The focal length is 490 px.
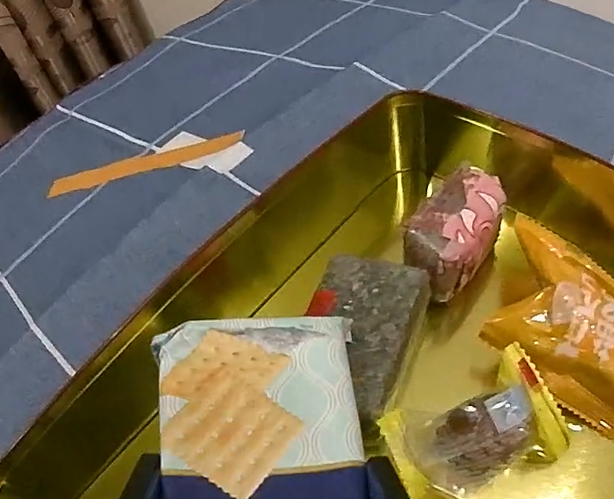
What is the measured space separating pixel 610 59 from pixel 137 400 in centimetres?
39.6

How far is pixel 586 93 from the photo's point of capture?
0.28 metres

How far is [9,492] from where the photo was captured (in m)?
0.12

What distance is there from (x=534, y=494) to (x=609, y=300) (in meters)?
0.07

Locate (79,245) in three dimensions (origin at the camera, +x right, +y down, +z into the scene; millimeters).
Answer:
(-128, -6, 253)

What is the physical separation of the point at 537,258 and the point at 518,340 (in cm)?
3.2

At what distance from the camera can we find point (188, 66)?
1.237 feet

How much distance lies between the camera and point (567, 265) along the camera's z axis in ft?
0.50

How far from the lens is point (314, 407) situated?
118mm

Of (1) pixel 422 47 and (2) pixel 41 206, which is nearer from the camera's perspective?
(2) pixel 41 206

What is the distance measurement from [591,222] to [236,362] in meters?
0.16

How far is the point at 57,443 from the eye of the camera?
5.29 inches

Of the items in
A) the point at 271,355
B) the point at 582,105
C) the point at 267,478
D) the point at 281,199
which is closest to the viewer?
the point at 267,478

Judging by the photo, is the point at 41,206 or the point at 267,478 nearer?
the point at 267,478

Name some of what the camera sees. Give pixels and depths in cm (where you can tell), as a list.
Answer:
- clear-wrapped brown snack (478,435)
- grey sesame bar (379,313): 15.9 cm
- pink wrapped snack (458,230): 17.0 cm

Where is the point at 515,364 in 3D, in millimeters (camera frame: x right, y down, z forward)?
(68, 34, 143)

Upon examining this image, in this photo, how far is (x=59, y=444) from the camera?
5.31 inches

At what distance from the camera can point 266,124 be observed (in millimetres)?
280
